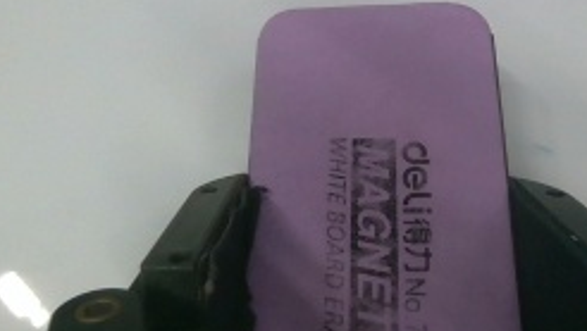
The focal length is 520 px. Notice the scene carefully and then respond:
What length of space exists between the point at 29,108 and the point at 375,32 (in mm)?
105

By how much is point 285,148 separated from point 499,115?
38 mm

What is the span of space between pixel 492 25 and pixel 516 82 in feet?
0.062

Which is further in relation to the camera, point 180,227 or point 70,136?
point 70,136

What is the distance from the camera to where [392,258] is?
8.1 centimetres

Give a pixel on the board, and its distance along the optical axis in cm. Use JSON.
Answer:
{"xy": [56, 84], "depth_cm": 15.3}

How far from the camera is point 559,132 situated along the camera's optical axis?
12.7cm

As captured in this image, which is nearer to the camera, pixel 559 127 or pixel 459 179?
pixel 459 179

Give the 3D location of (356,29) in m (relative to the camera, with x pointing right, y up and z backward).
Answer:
(0.012, 0.025, -0.097)

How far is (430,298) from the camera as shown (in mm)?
78

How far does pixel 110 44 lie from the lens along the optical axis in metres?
0.156

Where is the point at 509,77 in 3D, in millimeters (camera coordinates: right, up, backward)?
(57, 23, -134)

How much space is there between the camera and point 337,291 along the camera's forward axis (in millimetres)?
80

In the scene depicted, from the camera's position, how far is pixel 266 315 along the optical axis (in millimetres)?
81

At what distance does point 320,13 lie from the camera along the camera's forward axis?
9.9 cm

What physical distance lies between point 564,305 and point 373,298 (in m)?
0.027

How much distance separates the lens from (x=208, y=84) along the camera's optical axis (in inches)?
5.75

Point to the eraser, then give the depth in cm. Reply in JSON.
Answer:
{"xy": [380, 144], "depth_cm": 8.8}

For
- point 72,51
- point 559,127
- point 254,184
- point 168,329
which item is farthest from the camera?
point 72,51
